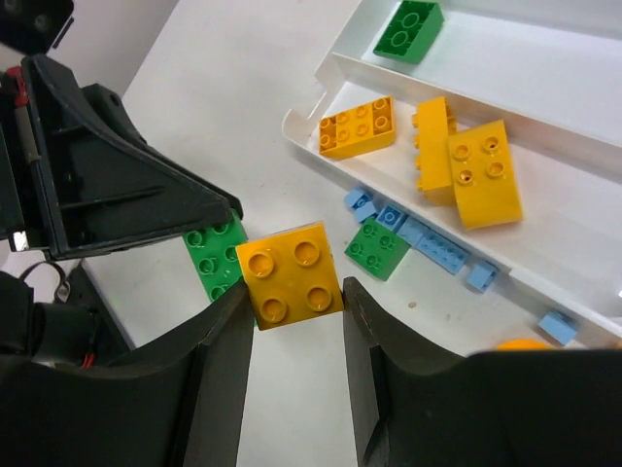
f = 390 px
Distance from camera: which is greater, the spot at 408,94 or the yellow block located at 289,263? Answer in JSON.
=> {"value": "spot at 408,94"}
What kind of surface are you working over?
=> A plain white tabletop
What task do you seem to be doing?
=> Handling or assembling toy building blocks
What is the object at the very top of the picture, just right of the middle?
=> It is a green toy building block with round studs.
